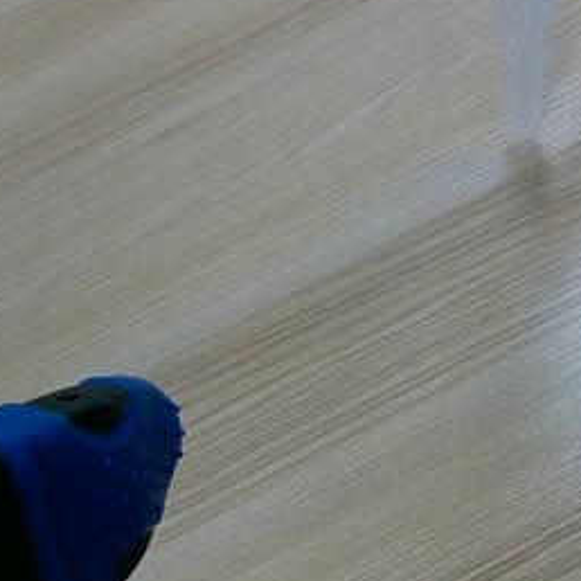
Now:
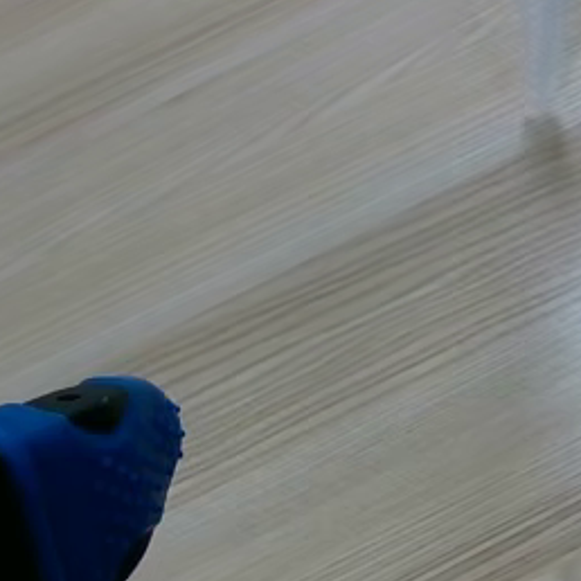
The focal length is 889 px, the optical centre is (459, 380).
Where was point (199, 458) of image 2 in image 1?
[192, 490]
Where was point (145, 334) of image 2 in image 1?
[136, 368]
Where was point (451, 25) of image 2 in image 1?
[433, 58]
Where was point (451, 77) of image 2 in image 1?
[434, 108]
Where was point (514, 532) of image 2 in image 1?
[506, 557]
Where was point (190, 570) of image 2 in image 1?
out of view
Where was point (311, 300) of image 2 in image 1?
[300, 331]
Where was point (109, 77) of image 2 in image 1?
[96, 115]
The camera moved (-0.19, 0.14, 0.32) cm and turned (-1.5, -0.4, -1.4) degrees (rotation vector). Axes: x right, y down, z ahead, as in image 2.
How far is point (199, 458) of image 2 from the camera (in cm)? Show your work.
Same point in image 1: (192, 490)
Lens distortion: small
With the camera's turn undone = (192, 490) rotated by (1.5, 0.4, 1.4) degrees = (197, 460)
Parallax in x = 197 - 199 = -2 px, too small to triangulate
Depth ~ 33.7 cm
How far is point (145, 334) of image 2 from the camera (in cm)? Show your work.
Same point in image 1: (136, 368)
Lens distortion: small
With the camera's turn undone = (136, 368) rotated by (1.5, 0.4, 1.4) degrees = (143, 337)
Parallax in y = 337 - 334 = 3 px, too small to triangulate
Depth ~ 37.2 cm
